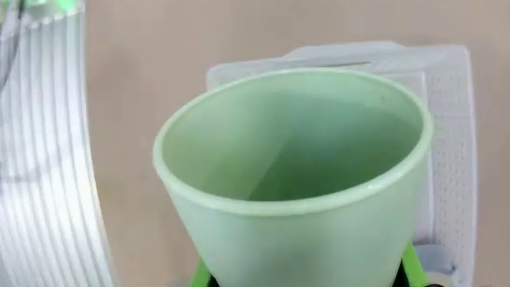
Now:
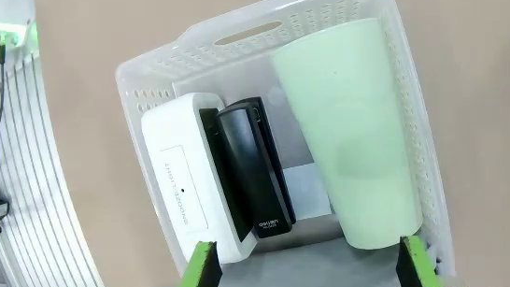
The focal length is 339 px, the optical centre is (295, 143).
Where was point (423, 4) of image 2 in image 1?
[474, 66]
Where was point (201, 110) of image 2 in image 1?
moved
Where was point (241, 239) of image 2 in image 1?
moved
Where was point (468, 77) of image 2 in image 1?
[497, 129]
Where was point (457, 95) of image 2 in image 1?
[486, 142]
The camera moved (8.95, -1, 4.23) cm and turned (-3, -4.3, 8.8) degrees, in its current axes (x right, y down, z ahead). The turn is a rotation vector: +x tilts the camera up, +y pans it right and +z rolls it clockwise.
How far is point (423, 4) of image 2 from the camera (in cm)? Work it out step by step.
Match in image 1: (474, 66)
Lens distortion: too large to triangulate
Depth ≈ 26.3 cm
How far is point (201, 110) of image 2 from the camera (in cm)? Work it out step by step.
Match in image 1: it moved, so can't triangulate
Depth ≈ 22.2 cm
